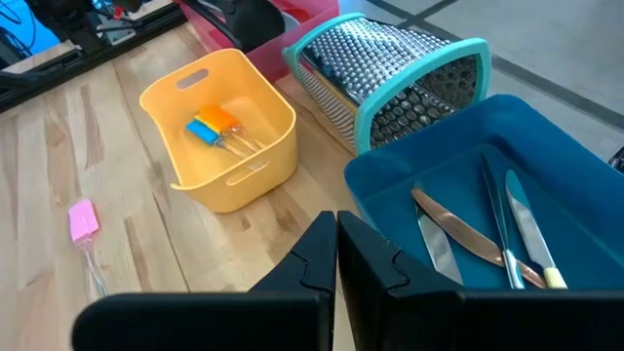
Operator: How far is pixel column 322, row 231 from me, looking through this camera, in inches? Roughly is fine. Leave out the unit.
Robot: 3
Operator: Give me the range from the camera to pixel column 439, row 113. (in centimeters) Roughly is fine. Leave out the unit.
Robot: 36
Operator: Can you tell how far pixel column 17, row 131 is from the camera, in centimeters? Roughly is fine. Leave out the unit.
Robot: 55
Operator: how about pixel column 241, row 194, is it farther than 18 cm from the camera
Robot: Yes
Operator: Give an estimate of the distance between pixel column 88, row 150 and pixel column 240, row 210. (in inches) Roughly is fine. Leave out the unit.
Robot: 12
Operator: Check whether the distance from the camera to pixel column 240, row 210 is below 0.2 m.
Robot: No
